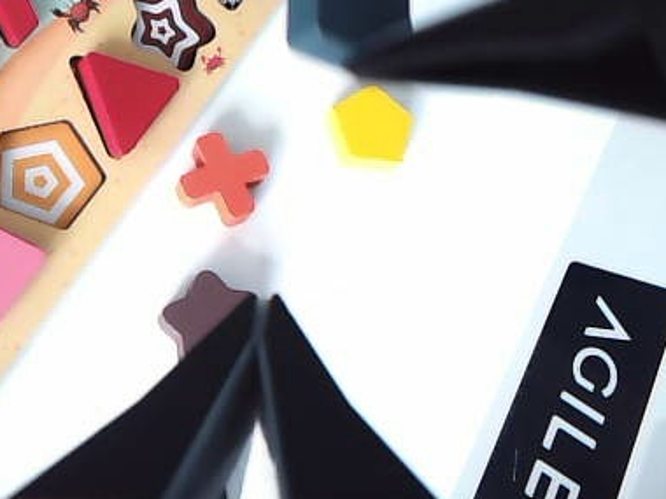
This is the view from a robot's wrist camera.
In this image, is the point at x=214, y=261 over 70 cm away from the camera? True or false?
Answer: False.
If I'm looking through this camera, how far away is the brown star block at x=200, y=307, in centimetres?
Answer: 29.8
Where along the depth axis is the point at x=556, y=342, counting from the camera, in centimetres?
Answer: 38.9
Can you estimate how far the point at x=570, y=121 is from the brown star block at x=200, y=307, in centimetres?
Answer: 22.6
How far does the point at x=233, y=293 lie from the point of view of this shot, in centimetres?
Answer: 30.4
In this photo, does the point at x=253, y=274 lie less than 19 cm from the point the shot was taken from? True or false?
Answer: False.
